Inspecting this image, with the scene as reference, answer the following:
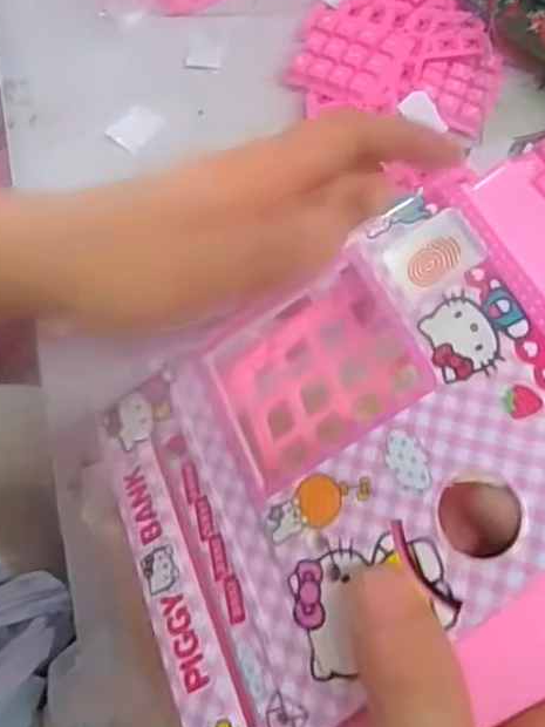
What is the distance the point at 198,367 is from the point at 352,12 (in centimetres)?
25.6

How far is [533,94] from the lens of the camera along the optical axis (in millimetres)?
373

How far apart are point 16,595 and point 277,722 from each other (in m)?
0.166

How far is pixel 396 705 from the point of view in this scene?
0.153m

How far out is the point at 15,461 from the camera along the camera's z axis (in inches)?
16.97

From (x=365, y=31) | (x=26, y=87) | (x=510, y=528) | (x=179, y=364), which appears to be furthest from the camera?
(x=26, y=87)

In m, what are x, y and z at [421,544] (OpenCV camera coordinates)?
(0.039, 0.045, 0.179)

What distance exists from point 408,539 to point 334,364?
0.061 metres

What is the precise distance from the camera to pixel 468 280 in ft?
0.611

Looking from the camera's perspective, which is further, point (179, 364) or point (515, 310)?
point (179, 364)

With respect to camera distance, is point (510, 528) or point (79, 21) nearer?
point (510, 528)

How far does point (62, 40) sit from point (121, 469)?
11.58 inches

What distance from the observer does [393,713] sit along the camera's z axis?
0.502 ft

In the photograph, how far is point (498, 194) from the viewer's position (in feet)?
0.649

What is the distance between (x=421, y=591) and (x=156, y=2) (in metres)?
0.371

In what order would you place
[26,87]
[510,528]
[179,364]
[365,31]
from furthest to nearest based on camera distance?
[26,87], [365,31], [179,364], [510,528]

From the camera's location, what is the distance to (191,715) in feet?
0.643

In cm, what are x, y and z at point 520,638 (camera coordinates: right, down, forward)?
(6.0, 6.4, 16.6)

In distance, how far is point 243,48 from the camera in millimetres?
389

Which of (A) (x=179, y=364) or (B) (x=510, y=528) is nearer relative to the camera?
(B) (x=510, y=528)

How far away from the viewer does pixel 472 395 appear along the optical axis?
0.178 meters

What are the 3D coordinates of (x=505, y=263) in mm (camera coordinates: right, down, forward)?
(65, -28, 182)
